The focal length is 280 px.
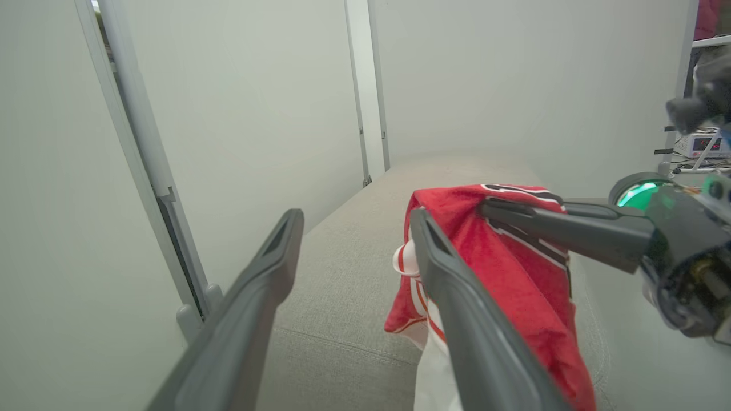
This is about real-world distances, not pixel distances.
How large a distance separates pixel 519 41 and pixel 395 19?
19.85 inches

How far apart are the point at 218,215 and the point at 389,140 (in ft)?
2.98

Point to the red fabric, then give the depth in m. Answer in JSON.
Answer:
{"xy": [514, 274], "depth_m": 0.154}

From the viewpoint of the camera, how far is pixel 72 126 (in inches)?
17.46

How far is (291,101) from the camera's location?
3.197 ft

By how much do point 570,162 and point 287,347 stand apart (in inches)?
50.40

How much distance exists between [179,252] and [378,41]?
112.3cm

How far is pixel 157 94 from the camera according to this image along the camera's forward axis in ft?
1.87

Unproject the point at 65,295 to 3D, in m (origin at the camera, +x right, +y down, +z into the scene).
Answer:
(-0.497, 0.164, 0.434)

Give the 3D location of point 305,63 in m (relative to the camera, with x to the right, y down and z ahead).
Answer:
(-0.226, -0.500, 1.035)

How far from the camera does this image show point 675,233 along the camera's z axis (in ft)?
0.40

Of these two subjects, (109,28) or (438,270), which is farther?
(109,28)

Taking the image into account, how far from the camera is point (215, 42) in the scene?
68.4 cm

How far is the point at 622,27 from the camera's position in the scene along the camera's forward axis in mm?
922

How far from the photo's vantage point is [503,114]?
1167 mm

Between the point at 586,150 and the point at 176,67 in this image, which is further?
the point at 586,150

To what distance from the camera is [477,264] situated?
0.16m

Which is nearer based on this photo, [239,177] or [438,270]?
[438,270]
